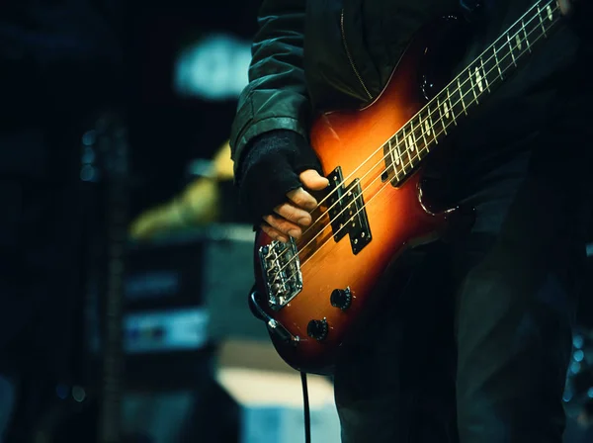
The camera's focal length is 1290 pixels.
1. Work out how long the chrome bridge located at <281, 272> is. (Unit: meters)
0.10 meters
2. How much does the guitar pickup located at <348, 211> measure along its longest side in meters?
0.12 meters
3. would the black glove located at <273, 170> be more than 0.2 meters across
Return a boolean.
false
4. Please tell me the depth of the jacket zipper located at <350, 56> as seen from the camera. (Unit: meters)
1.83 meters
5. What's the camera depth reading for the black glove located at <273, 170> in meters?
1.84 meters
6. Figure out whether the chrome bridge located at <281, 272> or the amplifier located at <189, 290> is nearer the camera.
the chrome bridge
